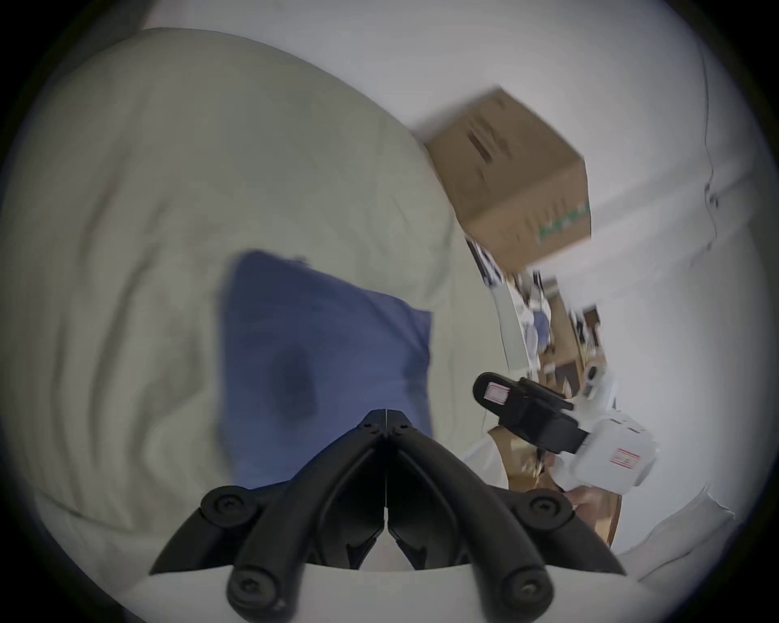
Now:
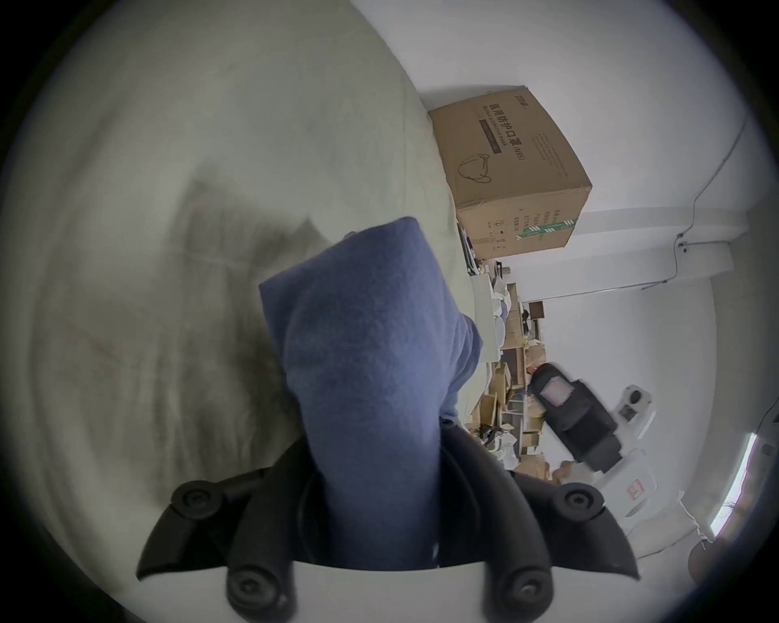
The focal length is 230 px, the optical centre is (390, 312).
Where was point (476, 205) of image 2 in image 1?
[481, 216]
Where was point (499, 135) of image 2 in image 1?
[487, 143]
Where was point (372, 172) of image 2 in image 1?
[328, 208]
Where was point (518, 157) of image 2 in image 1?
[508, 159]
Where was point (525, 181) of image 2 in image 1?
[519, 179]
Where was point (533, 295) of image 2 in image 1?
[582, 300]
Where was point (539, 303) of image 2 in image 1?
[594, 308]
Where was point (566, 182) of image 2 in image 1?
[557, 165]
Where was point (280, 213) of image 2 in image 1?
[248, 243]
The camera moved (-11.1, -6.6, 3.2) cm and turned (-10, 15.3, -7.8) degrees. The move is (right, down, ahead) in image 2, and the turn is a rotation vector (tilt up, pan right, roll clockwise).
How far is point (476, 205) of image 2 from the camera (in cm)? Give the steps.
Same point in image 1: (481, 216)
Lens distortion: too large to triangulate
Depth by eye ≈ 65.6 cm
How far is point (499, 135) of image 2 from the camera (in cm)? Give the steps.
Same point in image 1: (487, 143)
Lens distortion: too large to triangulate
Depth by eye ≈ 62.3 cm
